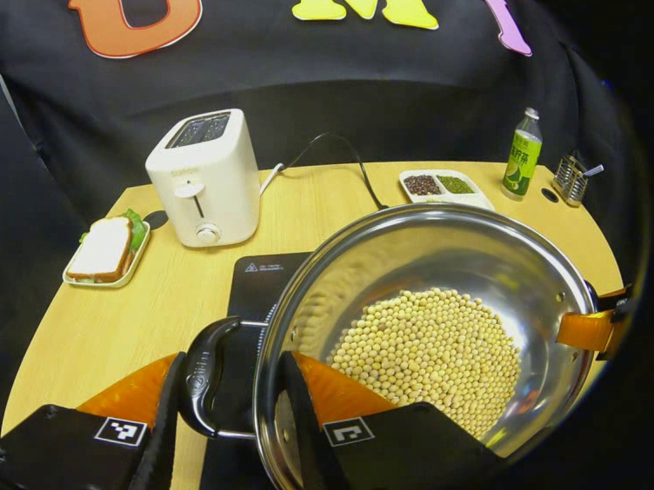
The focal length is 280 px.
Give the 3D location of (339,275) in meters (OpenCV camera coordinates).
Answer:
(0.009, 0.024, 0.188)

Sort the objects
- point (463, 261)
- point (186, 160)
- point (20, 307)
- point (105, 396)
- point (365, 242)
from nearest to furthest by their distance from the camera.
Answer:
point (105, 396) < point (365, 242) < point (463, 261) < point (186, 160) < point (20, 307)

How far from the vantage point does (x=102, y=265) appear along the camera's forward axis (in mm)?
293

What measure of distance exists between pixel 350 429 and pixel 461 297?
0.643 ft

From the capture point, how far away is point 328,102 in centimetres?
53.6

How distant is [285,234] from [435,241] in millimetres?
255

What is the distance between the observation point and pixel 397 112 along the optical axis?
0.58 metres

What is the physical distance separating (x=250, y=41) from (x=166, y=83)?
0.21m

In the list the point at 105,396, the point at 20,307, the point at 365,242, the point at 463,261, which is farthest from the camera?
the point at 20,307

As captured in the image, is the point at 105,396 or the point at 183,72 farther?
the point at 183,72

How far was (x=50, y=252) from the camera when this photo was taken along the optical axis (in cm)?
44.4

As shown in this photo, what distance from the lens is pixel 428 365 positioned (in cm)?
18.3

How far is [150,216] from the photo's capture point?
435mm

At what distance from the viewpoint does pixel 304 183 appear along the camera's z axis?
529 millimetres

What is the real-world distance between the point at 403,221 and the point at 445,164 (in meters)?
0.50

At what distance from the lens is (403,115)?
0.59 metres

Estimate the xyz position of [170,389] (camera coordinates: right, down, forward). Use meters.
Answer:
(-0.059, 0.071, 0.088)

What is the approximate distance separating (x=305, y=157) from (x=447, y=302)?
0.51m

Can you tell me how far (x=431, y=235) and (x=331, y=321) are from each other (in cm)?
10.8

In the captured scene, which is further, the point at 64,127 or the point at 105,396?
the point at 64,127

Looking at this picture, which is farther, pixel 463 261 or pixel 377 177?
pixel 377 177

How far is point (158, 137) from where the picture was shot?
49.0cm

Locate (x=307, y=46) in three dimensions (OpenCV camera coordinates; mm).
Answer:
(0, -459, 438)
